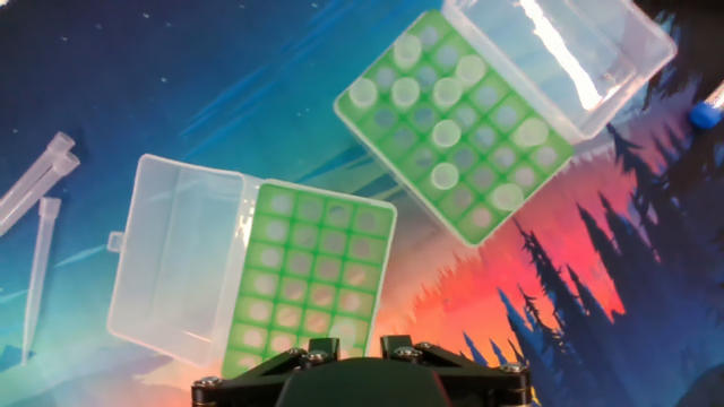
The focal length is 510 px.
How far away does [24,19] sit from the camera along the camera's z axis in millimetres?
452

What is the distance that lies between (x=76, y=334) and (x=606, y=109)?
499 millimetres

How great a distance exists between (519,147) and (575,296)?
0.636 ft

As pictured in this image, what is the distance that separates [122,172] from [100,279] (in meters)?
0.096

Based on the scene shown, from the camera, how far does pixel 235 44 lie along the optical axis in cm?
44.6

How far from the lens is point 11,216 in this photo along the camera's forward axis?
45.2 cm

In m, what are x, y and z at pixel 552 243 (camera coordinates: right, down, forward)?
(0.159, 0.028, 0.438)

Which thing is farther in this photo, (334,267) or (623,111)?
(623,111)

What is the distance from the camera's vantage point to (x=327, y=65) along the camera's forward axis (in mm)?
443

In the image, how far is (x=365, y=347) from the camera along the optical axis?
0.314 m

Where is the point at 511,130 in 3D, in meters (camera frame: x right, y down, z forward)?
(0.086, -0.048, 0.304)

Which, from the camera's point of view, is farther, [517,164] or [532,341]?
[532,341]

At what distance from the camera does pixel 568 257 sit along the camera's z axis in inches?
17.22

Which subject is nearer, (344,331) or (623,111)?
(344,331)

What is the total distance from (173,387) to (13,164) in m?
0.243

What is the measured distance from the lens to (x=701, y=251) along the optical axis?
0.434 m

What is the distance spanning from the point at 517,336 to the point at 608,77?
23.3 cm

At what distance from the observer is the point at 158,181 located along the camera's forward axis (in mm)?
448

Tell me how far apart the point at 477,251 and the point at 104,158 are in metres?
0.336

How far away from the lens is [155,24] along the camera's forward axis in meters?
0.448

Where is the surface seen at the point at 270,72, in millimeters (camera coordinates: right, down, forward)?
(-83, -120, 445)
